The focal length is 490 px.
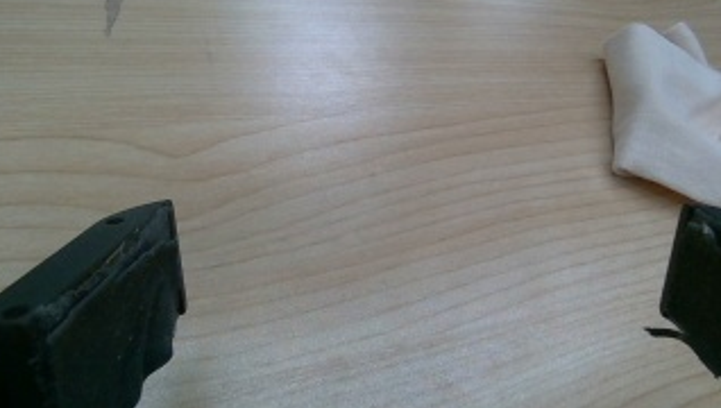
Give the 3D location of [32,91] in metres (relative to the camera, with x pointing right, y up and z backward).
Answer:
(-0.103, 0.035, -0.157)

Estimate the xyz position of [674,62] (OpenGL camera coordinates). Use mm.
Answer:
(128, 58, -197)

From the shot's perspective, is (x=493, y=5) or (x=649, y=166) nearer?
(x=649, y=166)

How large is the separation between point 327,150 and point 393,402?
82 millimetres

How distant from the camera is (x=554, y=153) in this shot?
180mm

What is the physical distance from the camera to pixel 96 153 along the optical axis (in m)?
0.145

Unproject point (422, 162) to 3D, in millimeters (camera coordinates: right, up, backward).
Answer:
(21, 14, -165)

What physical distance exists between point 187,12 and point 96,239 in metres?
0.153

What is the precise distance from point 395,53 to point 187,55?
0.082m

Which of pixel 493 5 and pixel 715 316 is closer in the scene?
pixel 715 316

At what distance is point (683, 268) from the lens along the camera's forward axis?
0.263ft

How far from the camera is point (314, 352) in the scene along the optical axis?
0.117m

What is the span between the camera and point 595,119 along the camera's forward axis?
0.198m

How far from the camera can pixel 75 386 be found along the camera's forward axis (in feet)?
0.197

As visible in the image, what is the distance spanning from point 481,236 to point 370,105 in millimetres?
65

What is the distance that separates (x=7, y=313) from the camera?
0.182 ft

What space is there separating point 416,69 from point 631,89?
8.5 centimetres

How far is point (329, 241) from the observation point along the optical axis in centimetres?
13.9

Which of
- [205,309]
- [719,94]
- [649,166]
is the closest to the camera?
[205,309]

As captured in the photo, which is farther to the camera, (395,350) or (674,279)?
(395,350)

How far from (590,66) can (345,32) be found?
114 mm

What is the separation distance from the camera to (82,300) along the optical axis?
61 millimetres

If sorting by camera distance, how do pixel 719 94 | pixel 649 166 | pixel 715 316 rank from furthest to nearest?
pixel 719 94
pixel 649 166
pixel 715 316
